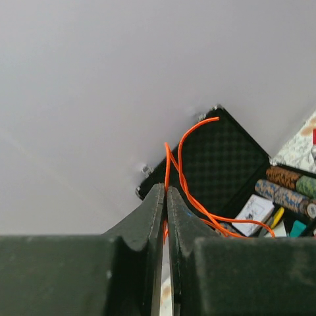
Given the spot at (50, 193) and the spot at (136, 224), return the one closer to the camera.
The spot at (136, 224).

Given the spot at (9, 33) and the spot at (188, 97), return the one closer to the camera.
The spot at (9, 33).

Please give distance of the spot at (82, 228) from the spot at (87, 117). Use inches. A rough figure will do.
Around 10 inches, point to point.

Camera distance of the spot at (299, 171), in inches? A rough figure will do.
About 22 inches.

